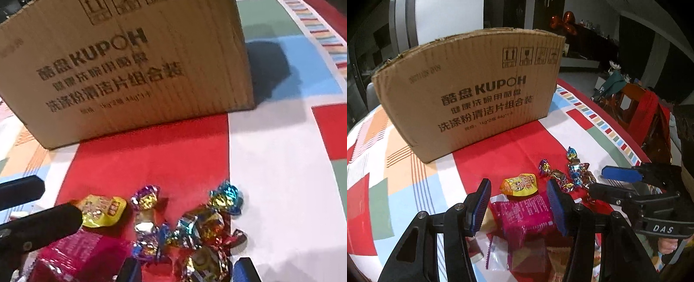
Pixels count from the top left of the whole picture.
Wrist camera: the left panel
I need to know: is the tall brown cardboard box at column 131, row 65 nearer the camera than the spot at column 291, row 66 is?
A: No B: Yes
B
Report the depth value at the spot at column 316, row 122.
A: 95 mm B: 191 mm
B
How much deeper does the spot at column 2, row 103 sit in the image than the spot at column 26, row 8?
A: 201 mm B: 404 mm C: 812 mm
B
